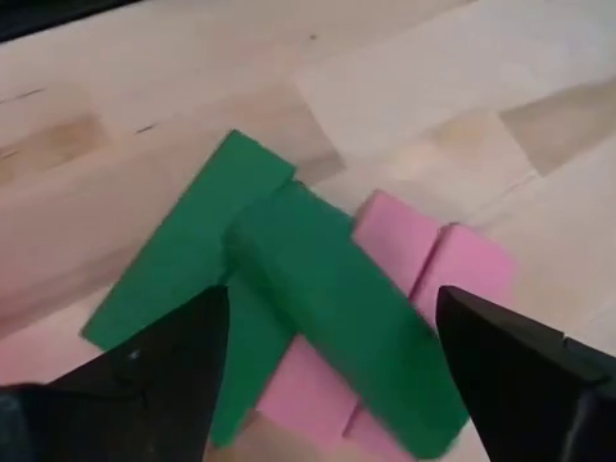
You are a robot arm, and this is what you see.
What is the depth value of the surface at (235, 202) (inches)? 4.8 in.
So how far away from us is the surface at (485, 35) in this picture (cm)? 18.1 cm.
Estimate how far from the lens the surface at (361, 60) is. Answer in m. 0.165 m.
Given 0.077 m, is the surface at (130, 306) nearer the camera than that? No.
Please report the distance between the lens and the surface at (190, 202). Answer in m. 0.121 m.
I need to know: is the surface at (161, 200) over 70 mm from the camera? Yes.
